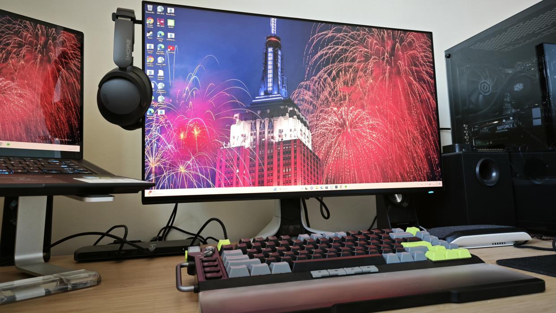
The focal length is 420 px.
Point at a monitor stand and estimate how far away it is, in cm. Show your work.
Pixel: (286, 219)
Edges: (263, 237), (301, 204)
Size in pixels = √((301 - 263)² + (237 - 204)²) = 50 px
Real size ≈ 10.8 cm
Distance = focal length · real size / size in pixels = 420 · 10.8 / 50 = 90.7 cm
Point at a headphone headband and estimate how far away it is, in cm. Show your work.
Pixel: (123, 37)
Edges: (123, 69), (124, 9)
Size in pixels = √((124 - 123)² + (69 - 9)²) = 60 px
Real size ≈ 9.8 cm
Distance = focal length · real size / size in pixels = 420 · 9.8 / 60 = 68.6 cm
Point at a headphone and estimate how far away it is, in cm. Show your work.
Pixel: (124, 79)
Edges: (124, 9), (124, 129)
Size in pixels = 129 - 9 = 120 px
Real size ≈ 19.1 cm
Distance = focal length · real size / size in pixels = 420 · 19.1 / 120 = 66.9 cm
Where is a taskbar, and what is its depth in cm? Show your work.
Pixel: (287, 189)
Edges: (144, 194), (440, 183)
Size in pixels = √((440 - 144)² + (194 - 183)²) = 296 px
Real size ≈ 59.1 cm
Distance = focal length · real size / size in pixels = 420 · 59.1 / 296 = 83.9 cm
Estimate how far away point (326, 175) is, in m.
0.877
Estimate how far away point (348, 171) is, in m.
0.890
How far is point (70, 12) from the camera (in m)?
0.975
